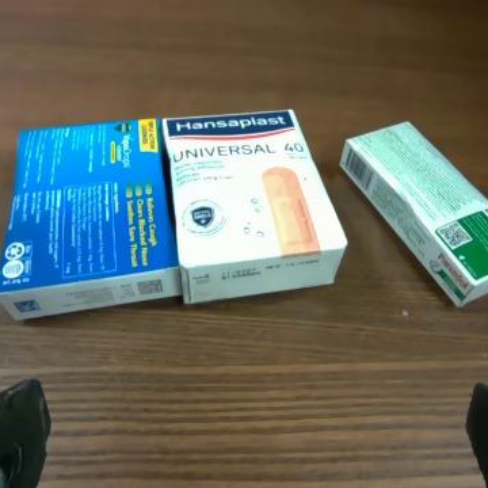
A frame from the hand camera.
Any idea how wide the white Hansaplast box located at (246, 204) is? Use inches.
3.0 in
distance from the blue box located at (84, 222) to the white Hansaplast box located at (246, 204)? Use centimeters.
7.9 cm
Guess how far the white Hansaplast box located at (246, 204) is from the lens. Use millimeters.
218 mm
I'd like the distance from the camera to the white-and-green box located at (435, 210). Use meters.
0.243 m
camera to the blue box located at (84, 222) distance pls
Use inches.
8.4 in
